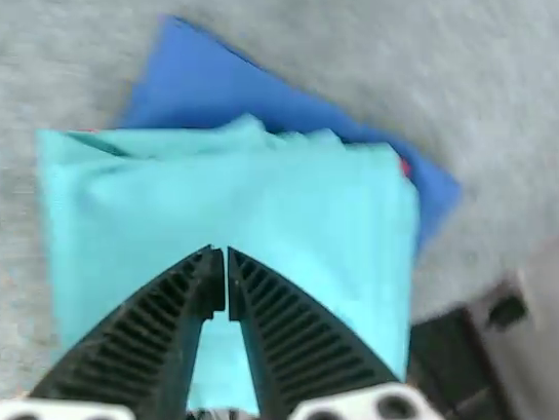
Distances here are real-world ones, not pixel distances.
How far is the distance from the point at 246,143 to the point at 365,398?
0.576ft

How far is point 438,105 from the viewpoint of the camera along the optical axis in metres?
0.280

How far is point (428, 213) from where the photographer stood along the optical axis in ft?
0.911

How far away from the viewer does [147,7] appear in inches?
9.52

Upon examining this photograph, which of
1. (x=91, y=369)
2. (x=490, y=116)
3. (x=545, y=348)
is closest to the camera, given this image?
(x=91, y=369)

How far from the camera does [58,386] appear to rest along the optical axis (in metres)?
0.082

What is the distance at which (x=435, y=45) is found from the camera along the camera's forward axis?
272 mm

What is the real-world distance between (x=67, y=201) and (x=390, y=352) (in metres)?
0.185

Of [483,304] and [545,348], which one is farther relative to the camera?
[483,304]

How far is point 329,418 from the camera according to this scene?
77 millimetres

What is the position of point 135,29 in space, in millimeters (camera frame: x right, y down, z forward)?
(-76, -96, 243)

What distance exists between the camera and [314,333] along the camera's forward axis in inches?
3.91

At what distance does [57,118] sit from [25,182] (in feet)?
0.132

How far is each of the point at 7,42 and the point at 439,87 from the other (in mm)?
240

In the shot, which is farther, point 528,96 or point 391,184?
point 528,96

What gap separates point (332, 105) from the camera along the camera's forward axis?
26.8 centimetres

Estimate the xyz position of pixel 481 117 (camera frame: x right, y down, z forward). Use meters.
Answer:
(0.122, -0.056, 0.287)

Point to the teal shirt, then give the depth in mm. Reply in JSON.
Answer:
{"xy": [244, 197], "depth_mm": 239}

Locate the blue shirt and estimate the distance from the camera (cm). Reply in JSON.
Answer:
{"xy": [213, 90], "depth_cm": 24.6}
